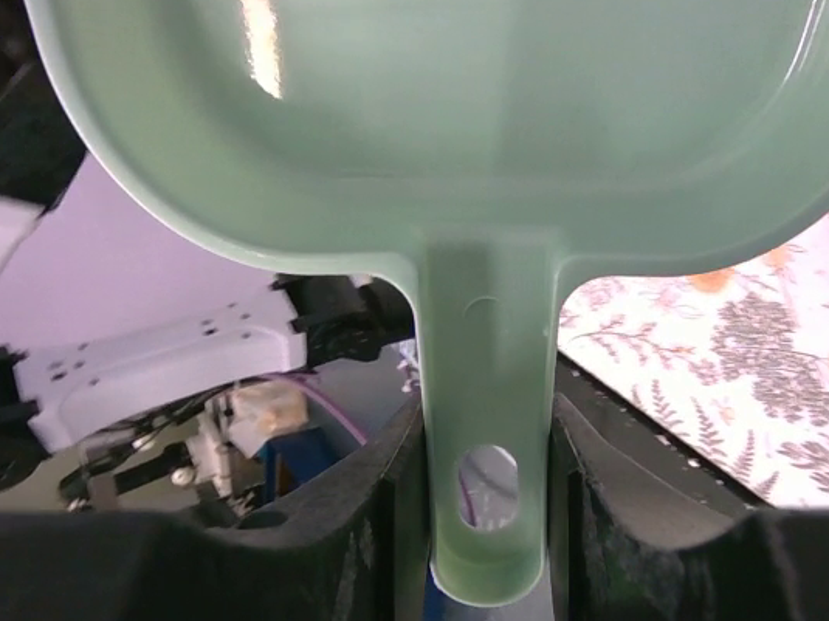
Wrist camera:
Question: Depth comparison between the dustpan handle and the floral table cloth: which is farther?
Answer: The floral table cloth

Question: Hey, how wide's the dustpan handle?
Answer: Approx. 1 in

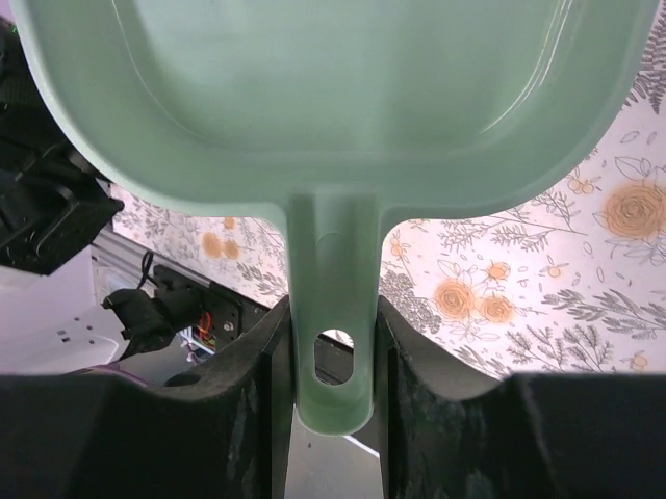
Question: Depth comparison between the floral table cloth and the dustpan handle: which is farther?
Answer: The floral table cloth

